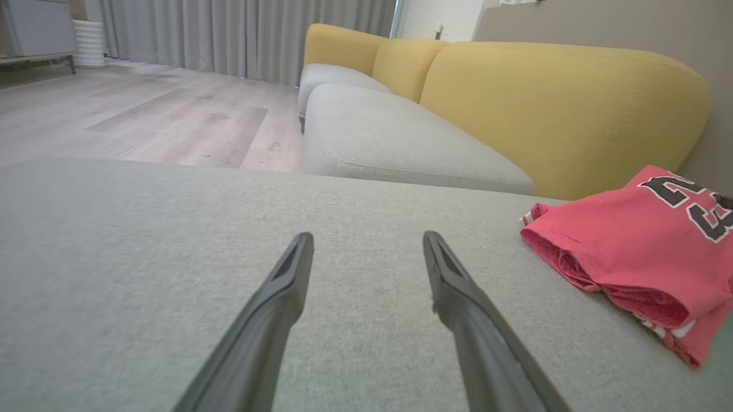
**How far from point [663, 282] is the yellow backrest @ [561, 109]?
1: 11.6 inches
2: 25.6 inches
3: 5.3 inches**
2

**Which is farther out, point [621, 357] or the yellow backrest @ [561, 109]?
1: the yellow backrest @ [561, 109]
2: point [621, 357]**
1

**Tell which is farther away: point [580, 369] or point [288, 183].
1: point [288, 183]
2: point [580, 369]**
1

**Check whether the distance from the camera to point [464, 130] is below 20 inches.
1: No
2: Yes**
1

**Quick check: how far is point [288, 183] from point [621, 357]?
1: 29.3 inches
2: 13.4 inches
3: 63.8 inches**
2

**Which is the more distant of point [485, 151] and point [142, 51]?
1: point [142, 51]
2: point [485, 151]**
1

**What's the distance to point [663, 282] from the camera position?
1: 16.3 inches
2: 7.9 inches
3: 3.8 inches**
2

